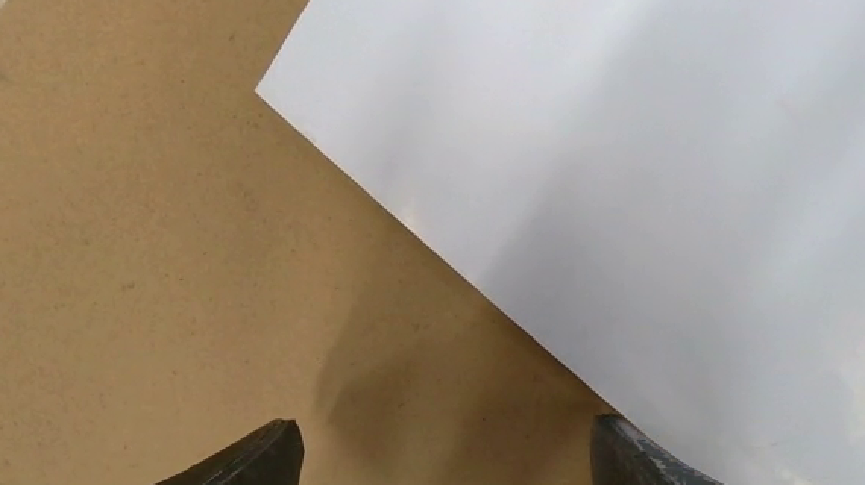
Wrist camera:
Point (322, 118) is 0.000 metres above the table.
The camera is 0.152 metres above the table.
